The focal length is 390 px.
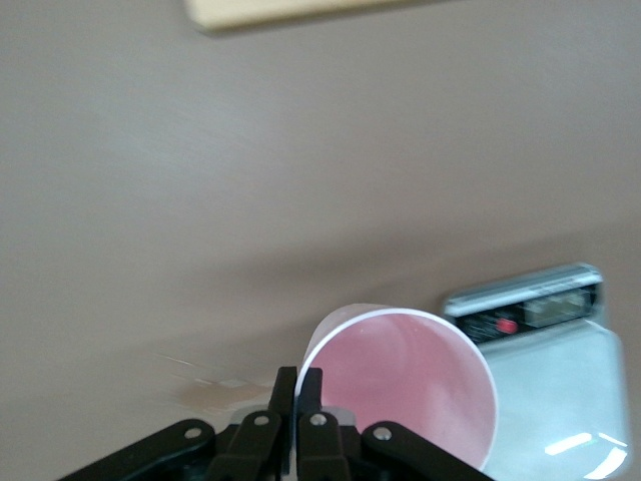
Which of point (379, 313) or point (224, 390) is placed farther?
point (224, 390)

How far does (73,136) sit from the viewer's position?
28.4cm

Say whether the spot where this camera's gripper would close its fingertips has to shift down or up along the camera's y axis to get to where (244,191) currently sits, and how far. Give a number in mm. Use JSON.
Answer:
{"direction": "up", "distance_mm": 104}

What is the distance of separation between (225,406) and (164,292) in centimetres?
11.1

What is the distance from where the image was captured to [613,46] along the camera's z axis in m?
0.33

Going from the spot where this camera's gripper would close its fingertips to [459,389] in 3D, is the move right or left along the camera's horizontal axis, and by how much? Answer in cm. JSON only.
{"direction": "right", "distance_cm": 7.1}

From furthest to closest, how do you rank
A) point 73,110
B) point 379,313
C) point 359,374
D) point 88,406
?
point 88,406, point 73,110, point 359,374, point 379,313

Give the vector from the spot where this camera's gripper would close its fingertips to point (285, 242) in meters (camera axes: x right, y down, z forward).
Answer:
(-0.020, -0.065, 0.152)

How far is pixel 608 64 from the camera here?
0.33 meters

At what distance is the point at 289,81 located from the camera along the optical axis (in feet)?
0.98

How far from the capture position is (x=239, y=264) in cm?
31.4

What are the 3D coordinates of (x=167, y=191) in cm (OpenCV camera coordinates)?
(-12.0, -4.1, 29.8)

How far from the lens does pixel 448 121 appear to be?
0.32 meters

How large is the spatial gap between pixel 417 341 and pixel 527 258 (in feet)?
0.65

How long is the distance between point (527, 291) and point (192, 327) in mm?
280

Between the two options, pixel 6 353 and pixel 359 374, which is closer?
pixel 359 374

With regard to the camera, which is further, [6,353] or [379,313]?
[6,353]

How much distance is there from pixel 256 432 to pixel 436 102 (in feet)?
0.94

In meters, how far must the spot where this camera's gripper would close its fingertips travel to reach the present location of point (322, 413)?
0.04

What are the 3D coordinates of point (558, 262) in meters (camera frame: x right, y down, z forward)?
(0.214, 0.016, 0.352)

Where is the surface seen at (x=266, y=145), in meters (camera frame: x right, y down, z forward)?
(-0.044, -0.077, 0.303)

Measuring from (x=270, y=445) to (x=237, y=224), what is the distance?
0.22 m

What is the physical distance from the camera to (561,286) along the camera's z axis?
328mm

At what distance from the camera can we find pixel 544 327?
13.04 inches

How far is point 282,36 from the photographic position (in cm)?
29.1

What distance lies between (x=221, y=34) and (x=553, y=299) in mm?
341

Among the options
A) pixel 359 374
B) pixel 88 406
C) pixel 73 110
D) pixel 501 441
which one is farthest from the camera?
pixel 501 441
